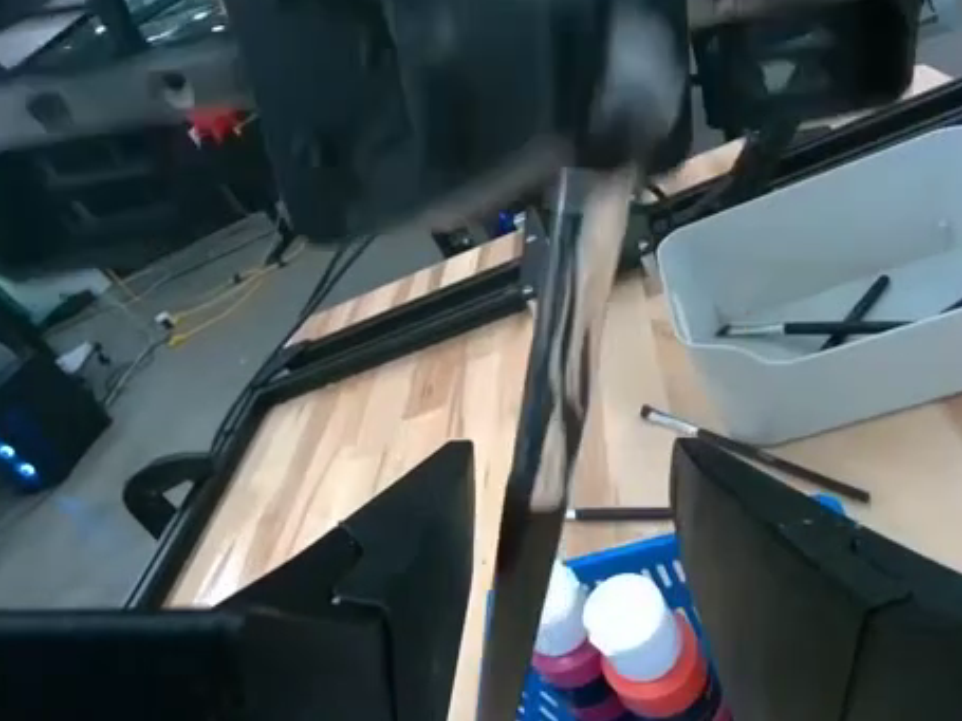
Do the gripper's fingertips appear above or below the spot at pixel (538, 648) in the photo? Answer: In the photo, the gripper's fingertips are above the spot at pixel (538, 648).
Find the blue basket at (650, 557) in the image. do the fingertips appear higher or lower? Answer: In the image, the fingertips appear higher than the blue basket at (650, 557).
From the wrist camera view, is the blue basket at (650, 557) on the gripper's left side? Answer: No
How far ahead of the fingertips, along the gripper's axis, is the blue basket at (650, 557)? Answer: The gripper's remaining advance to be level with the blue basket at (650, 557) is 6 inches.
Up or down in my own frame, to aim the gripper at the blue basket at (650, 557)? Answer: For pointing at the blue basket at (650, 557), the required vertical shift in the gripper's frame is down.
